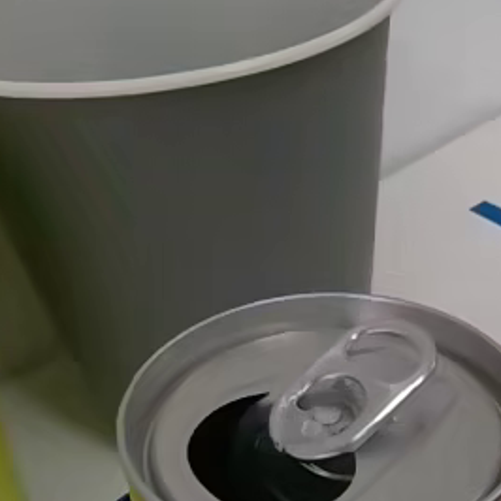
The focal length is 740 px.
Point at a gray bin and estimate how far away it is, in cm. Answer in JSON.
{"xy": [147, 147], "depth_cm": 25.1}
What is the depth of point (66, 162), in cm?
25.7
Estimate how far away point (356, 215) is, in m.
0.334
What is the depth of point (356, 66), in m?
0.276
